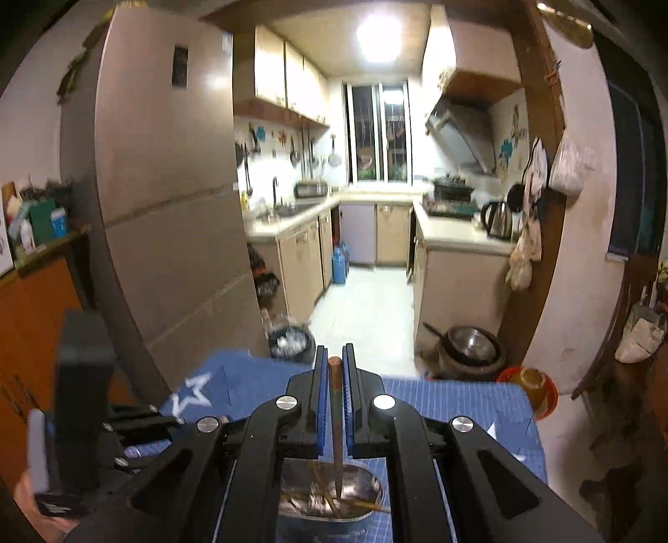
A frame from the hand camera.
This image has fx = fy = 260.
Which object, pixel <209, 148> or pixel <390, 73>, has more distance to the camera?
Pixel <390, 73>, I'd say.
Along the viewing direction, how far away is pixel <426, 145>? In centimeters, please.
Around 251 cm.
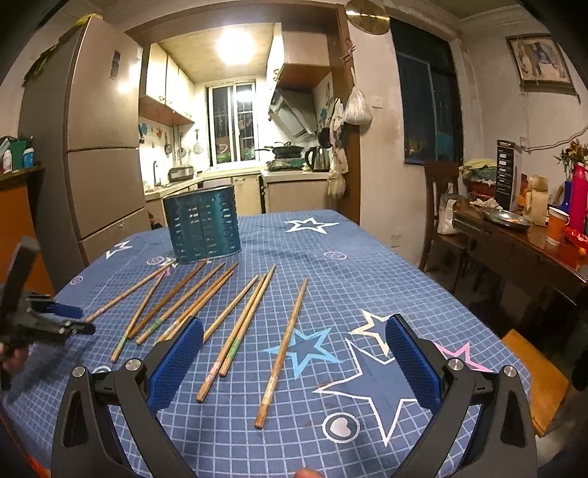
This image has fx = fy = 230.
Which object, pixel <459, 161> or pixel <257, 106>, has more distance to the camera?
Pixel <257, 106>, I'd say.
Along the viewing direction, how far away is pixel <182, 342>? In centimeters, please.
Around 8 cm.
